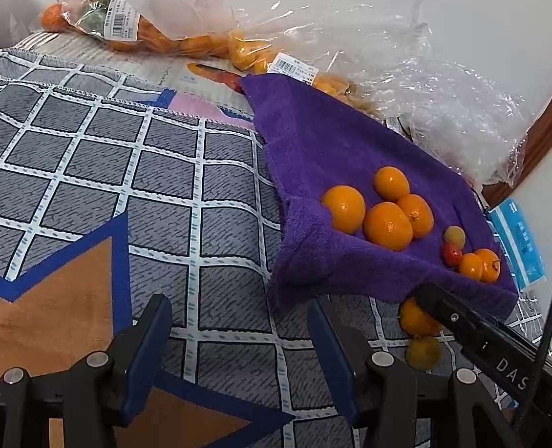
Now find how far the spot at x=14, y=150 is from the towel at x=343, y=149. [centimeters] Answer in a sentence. The spot at x=14, y=150 lies at a distance from the towel at x=343, y=149 of about 28.9 centimeters.
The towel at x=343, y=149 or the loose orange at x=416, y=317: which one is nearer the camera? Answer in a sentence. Of the towel at x=343, y=149 and the loose orange at x=416, y=317, the one in front from the camera's view is the loose orange.
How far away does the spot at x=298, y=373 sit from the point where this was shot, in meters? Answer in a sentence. From where the picture was taken, the spot at x=298, y=373 is about 0.132 meters away.
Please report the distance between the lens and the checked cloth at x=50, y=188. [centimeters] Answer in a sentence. From the viewpoint of this photo, the checked cloth at x=50, y=188 is 12.7 centimeters away.
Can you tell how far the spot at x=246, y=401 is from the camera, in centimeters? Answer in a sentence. The spot at x=246, y=401 has a depth from the camera of 11.2 centimeters.
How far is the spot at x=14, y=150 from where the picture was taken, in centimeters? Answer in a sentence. The spot at x=14, y=150 appears at a camera distance of 12.6 centimeters.
